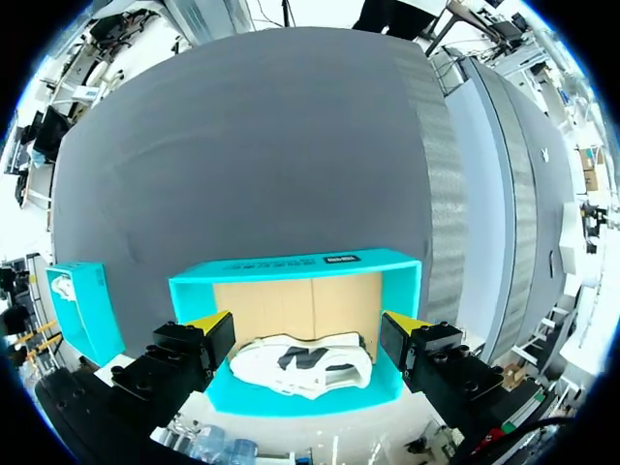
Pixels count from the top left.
Query: What depth does the camera see pixel <431, 261> at?
Options: 266 millimeters | 408 millimeters
Result: 408 millimeters
Query: what is the distance from camera to pixel <187, 183> minus the distance to pixel <405, 297>
Options: 78 millimeters | 12 millimeters | 42 millimeters | 23 millimeters
Result: 78 millimeters
Query: Camera distance of pixel <223, 199>?
Options: 1705 millimeters | 807 millimeters | 3602 millimeters | 382 millimeters
Result: 382 millimeters
Query: Give the depth of pixel <309, 124> relative to the camera.
Options: 378 millimeters | 1343 millimeters | 713 millimeters
Result: 378 millimeters
Query: the depth at pixel <204, 246>?
Options: 719 millimeters | 386 millimeters
Result: 386 millimeters
Query: How far does the camera sit from pixel <220, 151>?
Options: 601 millimeters | 375 millimeters
Result: 375 millimeters
